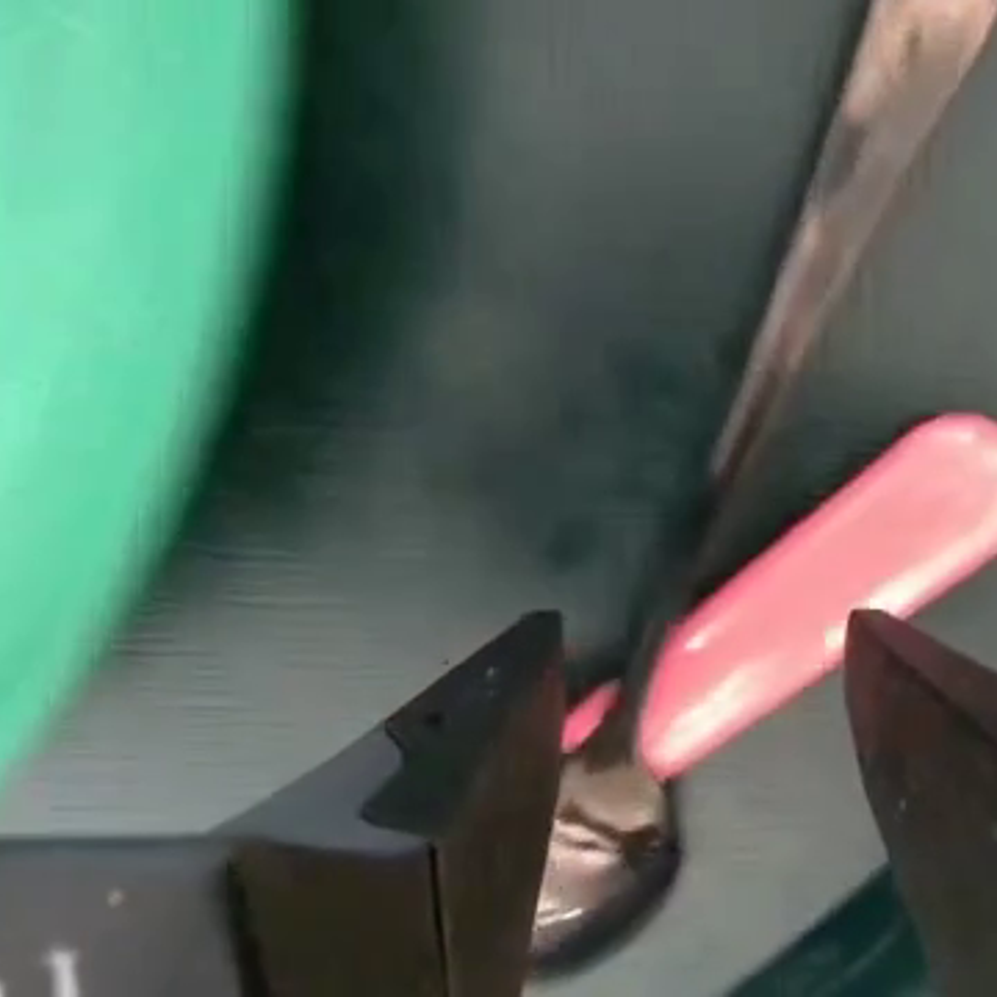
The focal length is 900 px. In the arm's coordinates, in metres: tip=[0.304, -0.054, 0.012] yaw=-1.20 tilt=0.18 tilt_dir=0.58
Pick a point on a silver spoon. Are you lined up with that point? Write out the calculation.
Silver spoon: at (834, 195)
Spot straight below the gripper: (710, 624)
Offset right in the picture ≈ 0.016 m
Offset up in the picture ≈ 0.057 m
Picture right, in the arm's axes = (cos(yaw), sin(yaw)) = (cos(-1.20), sin(-1.20)) = (0.362, -0.932)
Picture up, in the arm's axes = (-sin(yaw), cos(yaw)) = (0.932, 0.362)
Move = offset right × picture right + offset up × picture up = 0.016 × (0.362, -0.932) + 0.057 × (0.932, 0.362) = (0.059, 0.006) m
New position = tip + move = (0.304, -0.054) + (0.059, 0.006) = (0.363, -0.048) m
Distance to move = √(0.059² + 0.006²) = 0.059 m
Lined up (within 0.02 m)? 0.059 ≥ 0.02, so no
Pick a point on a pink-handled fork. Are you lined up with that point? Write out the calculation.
Pink-handled fork: at (834, 582)
Spot straight below the gripper: (710, 624)
Offset right in the picture ≈ 0.016 m
Offset up in the picture ≈ 0.006 m
Picture right, in the arm's axes = (cos(yaw), sin(yaw)) = (cos(-1.20), sin(-1.20)) = (0.362, -0.932)
Picture up, in the arm's axes = (-sin(yaw), cos(yaw)) = (0.932, 0.362)
Move = offset right × picture right + offset up × picture up = 0.016 × (0.362, -0.932) + 0.006 × (0.932, 0.362) = (0.011, -0.013) m
New position = tip + move = (0.304, -0.054) + (0.011, -0.013) = (0.315, -0.067) m
Distance to move = √(0.011² + (-0.013)²) = 0.017 m
Lined up (within 0.02 m)? 0.017 < 0.02, so yes
